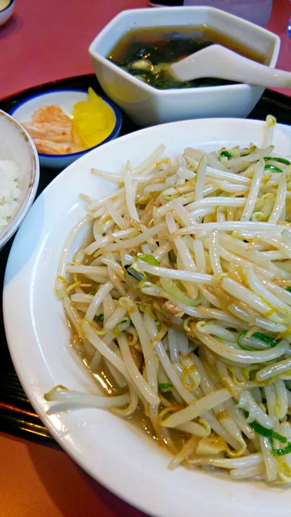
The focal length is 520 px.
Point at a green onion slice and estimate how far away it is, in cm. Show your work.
Pixel: (255, 337)
Opposite edges: (237, 340), (277, 342)
Size in the image = √((277 − 237)² + (342 − 340)²) = 40 px
Actual size ≈ 2.0 cm
Depth = focal length × actual size ÷ size in the image = 520 × 2.0 ÷ 40 = 26.0 cm
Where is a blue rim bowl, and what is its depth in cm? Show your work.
Pixel: (80, 153)
Opposite edges: (13, 106), (118, 134)
Size in the image = √((118 − 13)² + (134 − 106)²) = 109 px
Actual size ≈ 8.3 cm
Depth = focal length × actual size ÷ size in the image = 520 × 8.3 ÷ 109 = 39.6 cm
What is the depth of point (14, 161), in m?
0.35
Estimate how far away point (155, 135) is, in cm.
36.1
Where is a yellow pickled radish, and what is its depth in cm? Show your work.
Pixel: (92, 120)
Opposite edges: (91, 146), (93, 90)
Size in the image = √((93 − 91)² + (146 − 90)²) = 56 px
Actual size ≈ 4.5 cm
Depth = focal length × actual size ÷ size in the image = 520 × 4.5 ÷ 56 = 41.8 cm
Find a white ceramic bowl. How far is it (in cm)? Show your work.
Pixel: (179, 99)
Opposite edges: (95, 71), (275, 63)
Size in the image = √((275 − 95)² + (71 − 63)²) = 180 px
Actual size ≈ 13.5 cm
Depth = focal length × actual size ÷ size in the image = 520 × 13.5 ÷ 180 = 39.0 cm
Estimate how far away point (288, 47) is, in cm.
54.3
